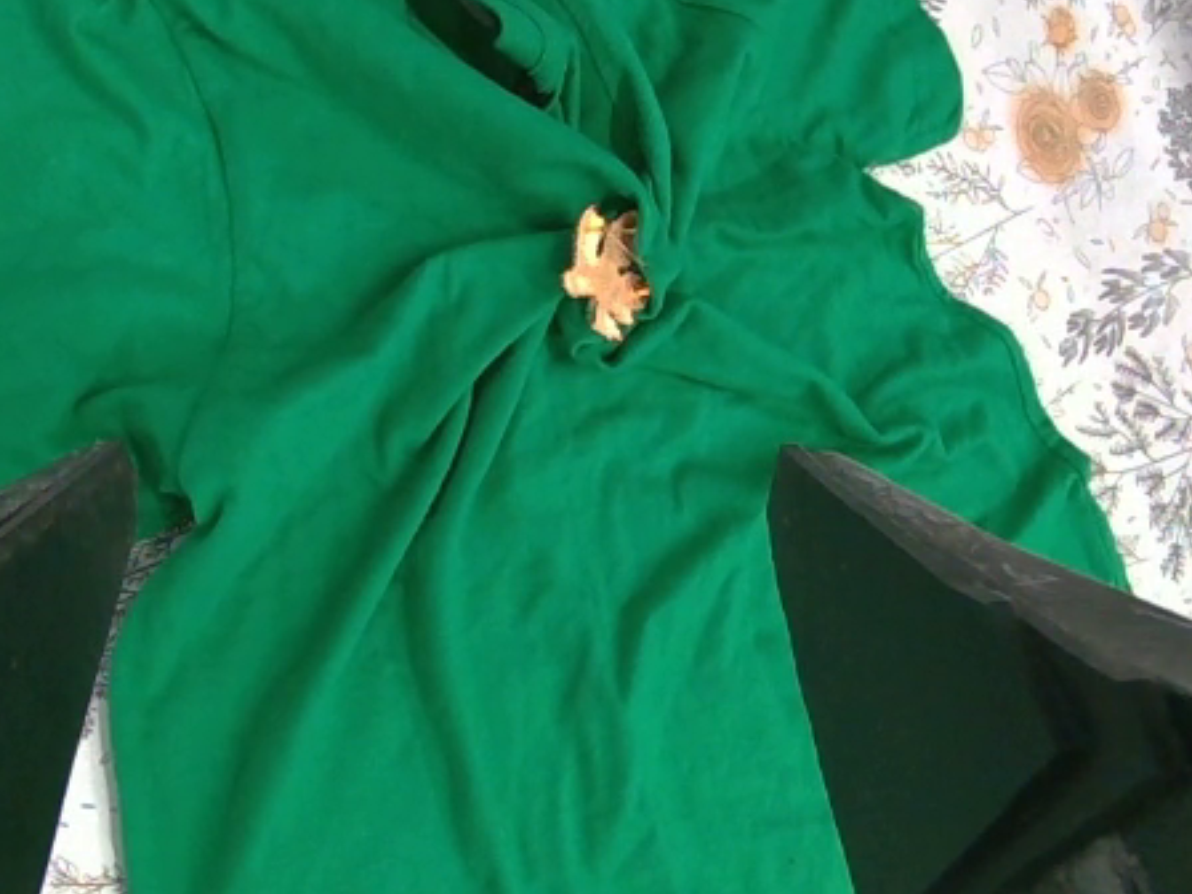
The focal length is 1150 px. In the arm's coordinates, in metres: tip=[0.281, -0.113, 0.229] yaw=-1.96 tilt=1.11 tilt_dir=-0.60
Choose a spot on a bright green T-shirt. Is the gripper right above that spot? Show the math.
Bright green T-shirt: at (163, 211)
Going straight down, the gripper lands at: (193, 516)
Error right in the image ~ -0.010 m
Error up in the image ~ 0.092 m
Image right, in the arm's axes = (cos(yaw), sin(yaw)) = (cos(-1.96), sin(-1.96)) = (-0.379, -0.925)
Image up, in the arm's axes = (-sin(yaw), cos(yaw)) = (0.925, -0.379)
Move = error right * image right + error up * image up = -0.010 * (-0.379, -0.925) + 0.092 * (0.925, -0.379) = (0.089, -0.026) m
Goal = tip + move = (0.281, -0.113) + (0.089, -0.026) = (0.370, -0.139) m
Length of the move = sqrt(0.089**2 + (-0.026)**2) = 0.093 m
Lined up (within 0.02 m)? 0.093 >= 0.02, so no
